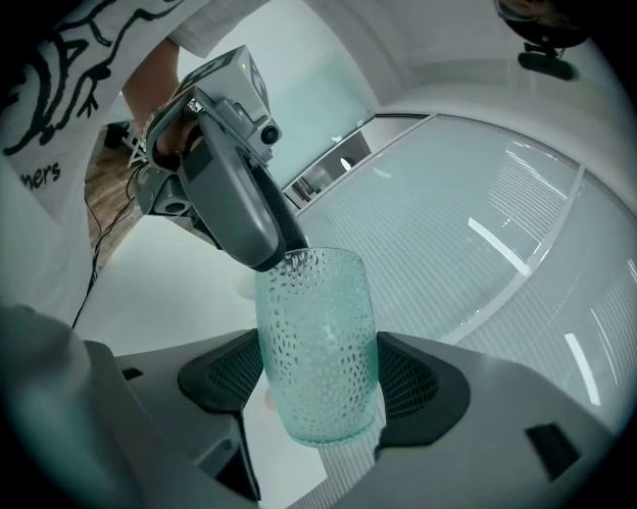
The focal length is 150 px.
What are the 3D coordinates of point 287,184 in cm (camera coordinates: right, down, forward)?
(-40.6, -92.3, 190.2)

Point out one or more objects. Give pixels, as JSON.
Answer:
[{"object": "green dimpled cup", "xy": [317, 340]}]

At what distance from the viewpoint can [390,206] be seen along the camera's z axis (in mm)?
702

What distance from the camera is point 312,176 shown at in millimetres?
1869

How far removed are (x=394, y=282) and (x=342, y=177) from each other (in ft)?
2.873

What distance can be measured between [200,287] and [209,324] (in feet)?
0.388

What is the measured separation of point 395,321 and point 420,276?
0.175 meters

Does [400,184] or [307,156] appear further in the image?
[307,156]

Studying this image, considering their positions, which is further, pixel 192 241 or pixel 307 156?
pixel 307 156

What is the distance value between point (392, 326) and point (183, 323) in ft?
1.967

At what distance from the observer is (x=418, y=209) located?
0.602 m

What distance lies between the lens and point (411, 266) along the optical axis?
51.1cm

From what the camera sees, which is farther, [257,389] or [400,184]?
[400,184]

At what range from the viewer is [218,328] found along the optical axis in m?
0.360

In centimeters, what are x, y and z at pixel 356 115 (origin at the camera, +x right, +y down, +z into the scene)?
(47.3, -171.8, 150.8)

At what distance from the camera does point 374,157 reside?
0.994 m

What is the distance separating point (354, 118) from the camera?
153.1cm

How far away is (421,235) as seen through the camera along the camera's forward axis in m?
0.542
